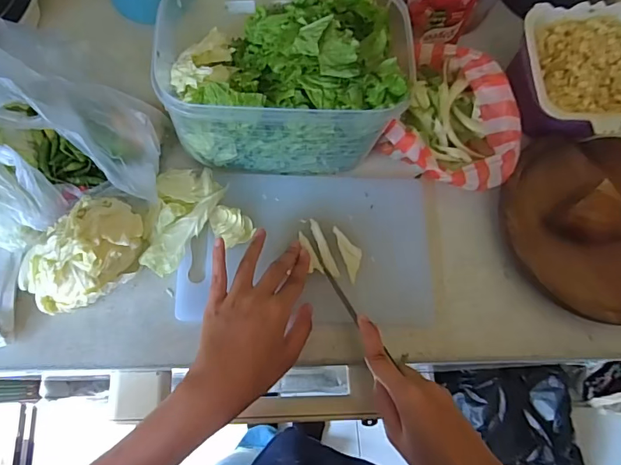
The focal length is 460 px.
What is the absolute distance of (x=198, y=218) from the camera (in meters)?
0.414

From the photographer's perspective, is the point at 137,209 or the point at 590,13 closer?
the point at 137,209

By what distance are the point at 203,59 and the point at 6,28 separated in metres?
0.175

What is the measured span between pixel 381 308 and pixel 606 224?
0.684ft

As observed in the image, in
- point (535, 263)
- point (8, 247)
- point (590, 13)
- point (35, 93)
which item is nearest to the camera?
point (35, 93)

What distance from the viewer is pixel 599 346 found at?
468 millimetres

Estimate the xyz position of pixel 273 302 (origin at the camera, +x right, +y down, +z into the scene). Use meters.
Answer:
(-0.032, 0.057, 0.371)

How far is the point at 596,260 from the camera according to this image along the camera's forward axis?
0.467 metres

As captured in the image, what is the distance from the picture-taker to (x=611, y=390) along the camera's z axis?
4.731 ft

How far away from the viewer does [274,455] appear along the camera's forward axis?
50.2 cm

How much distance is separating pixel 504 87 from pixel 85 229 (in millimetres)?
410

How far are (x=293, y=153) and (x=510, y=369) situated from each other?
1.155 meters

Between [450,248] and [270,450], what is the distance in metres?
0.295

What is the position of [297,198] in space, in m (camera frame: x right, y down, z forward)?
(-0.015, -0.034, 0.466)

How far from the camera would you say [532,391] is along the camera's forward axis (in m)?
1.385

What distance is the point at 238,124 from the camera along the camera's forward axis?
0.379 m

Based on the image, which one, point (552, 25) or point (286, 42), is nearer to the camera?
point (286, 42)

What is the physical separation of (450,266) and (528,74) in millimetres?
207

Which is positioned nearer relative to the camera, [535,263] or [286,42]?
[286,42]

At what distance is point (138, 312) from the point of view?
41.2cm

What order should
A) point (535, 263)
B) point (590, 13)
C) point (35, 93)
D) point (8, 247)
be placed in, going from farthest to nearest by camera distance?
point (590, 13), point (535, 263), point (8, 247), point (35, 93)

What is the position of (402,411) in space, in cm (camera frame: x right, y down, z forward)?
(6.9, 13.7, 36.3)

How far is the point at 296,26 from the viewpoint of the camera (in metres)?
0.388
